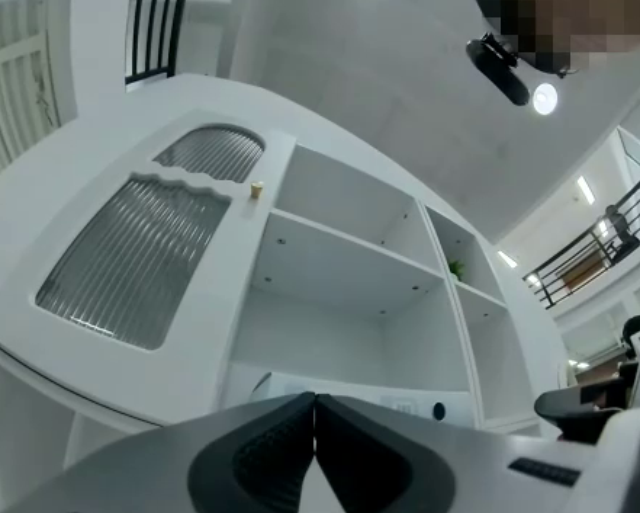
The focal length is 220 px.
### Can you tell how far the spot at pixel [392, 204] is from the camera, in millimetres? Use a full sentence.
The range from the camera to the spot at pixel [392, 204] is 664 millimetres.

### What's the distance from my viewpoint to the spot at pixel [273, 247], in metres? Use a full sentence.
The distance from the camera to the spot at pixel [273, 247] is 0.406 metres.

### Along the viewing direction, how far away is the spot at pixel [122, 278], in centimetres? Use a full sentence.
Measured from the camera, the spot at pixel [122, 278] is 19.4 centimetres away.

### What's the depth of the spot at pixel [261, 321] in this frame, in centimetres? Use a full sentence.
The spot at pixel [261, 321] lies at roughly 46.7 centimetres from the camera.

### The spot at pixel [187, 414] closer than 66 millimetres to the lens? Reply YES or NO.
NO

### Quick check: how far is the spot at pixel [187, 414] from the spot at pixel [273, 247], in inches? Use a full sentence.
The distance separating the spot at pixel [187, 414] and the spot at pixel [273, 247] is roughly 12.2 inches.

